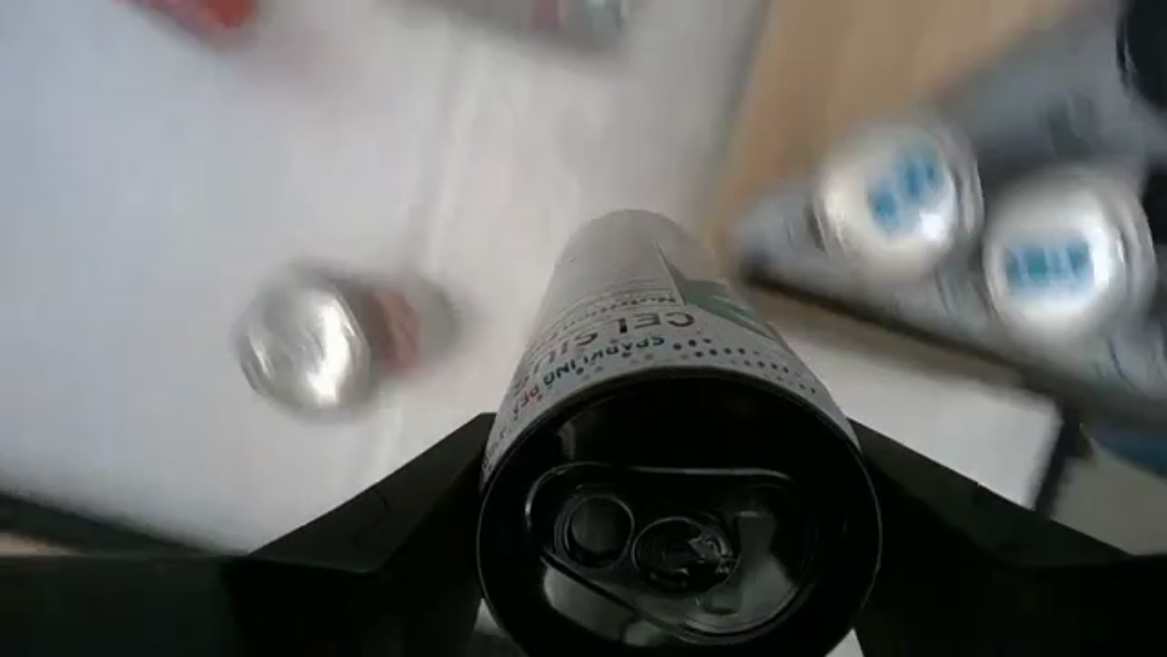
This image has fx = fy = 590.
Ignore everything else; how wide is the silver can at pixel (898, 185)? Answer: 5.2 centimetres
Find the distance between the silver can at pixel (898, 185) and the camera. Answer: 18.5 centimetres
